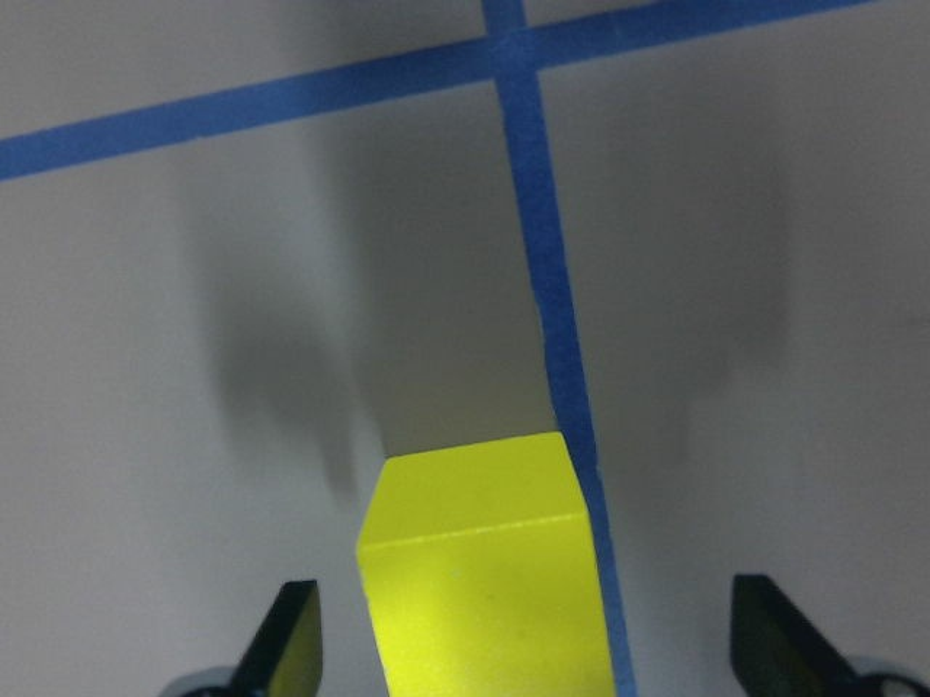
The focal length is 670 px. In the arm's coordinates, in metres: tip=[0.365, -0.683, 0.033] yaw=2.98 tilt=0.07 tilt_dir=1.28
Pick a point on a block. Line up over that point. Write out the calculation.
Block: pixel (480, 567)
Where the gripper would land: (521, 592)
Error right in the image ≈ -0.009 m
Error up in the image ≈ 0.017 m
Image right, in the arm's axes = (cos(yaw), sin(yaw)) = (cos(2.98), sin(2.98)) = (-0.987, 0.161)
Image up, in the arm's axes = (-sin(yaw), cos(yaw)) = (-0.161, -0.987)
Move = error right × image right + error up × image up = -0.009 × (-0.987, 0.161) + 0.017 × (-0.161, -0.987) = (0.006, -0.018) m
Target = tip + move = (0.365, -0.683) + (0.006, -0.018) = (0.371, -0.701) m
Distance to move = √(0.006² + (-0.018)²) = 0.019 m
Lined up to begin with (within 0.02 m)? 0.019 < 0.02, so yes
